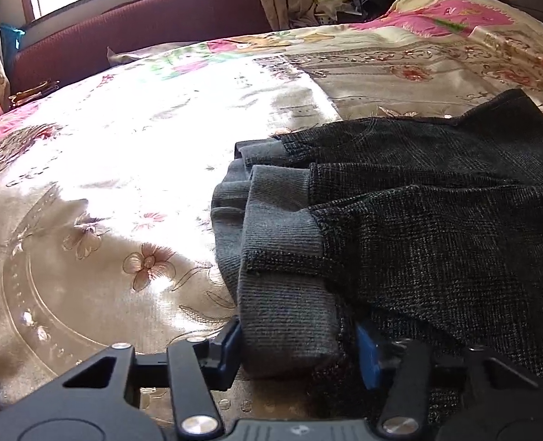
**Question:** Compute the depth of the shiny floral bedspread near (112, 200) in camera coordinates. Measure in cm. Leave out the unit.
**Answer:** 28.5

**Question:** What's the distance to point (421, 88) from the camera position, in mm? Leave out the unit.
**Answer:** 496

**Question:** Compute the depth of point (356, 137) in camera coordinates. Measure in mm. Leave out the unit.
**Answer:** 329

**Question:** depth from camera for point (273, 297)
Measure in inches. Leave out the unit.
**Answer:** 5.8

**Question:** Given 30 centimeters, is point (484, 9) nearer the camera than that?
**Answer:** No

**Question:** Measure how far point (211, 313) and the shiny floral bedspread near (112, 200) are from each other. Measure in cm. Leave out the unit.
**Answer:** 16.7

